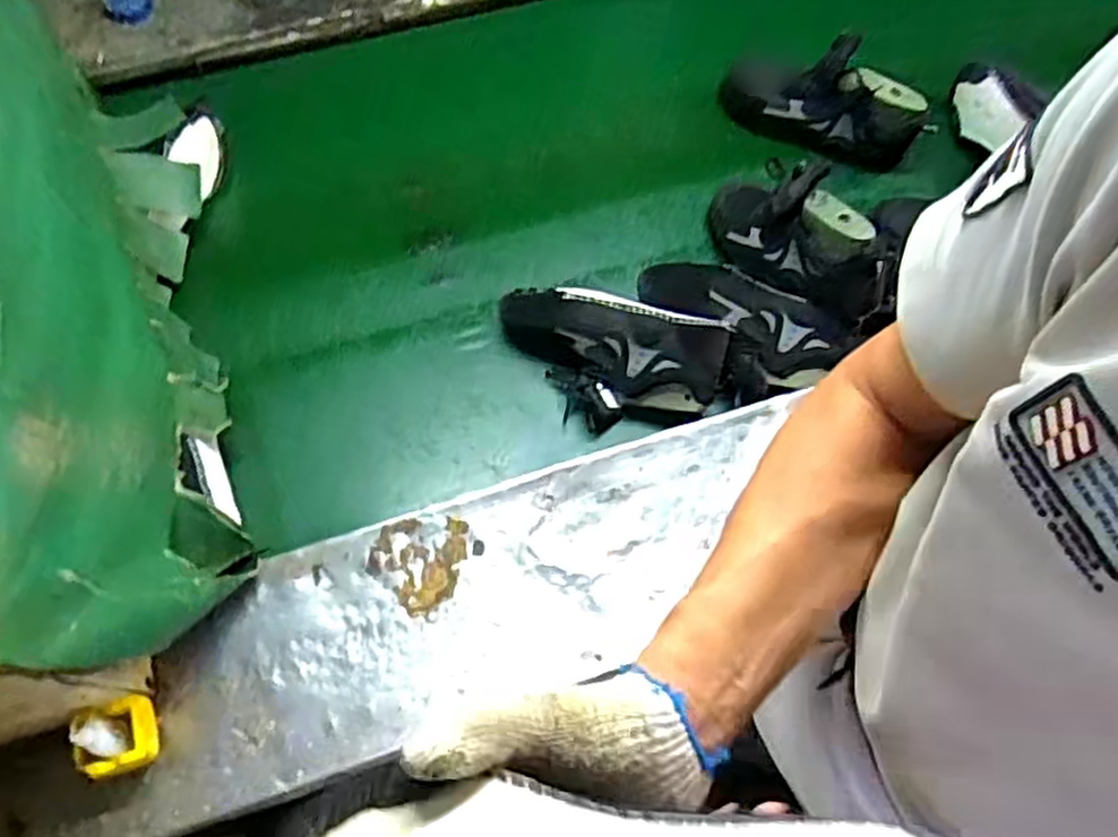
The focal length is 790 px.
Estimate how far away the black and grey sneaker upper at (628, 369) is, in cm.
98.7
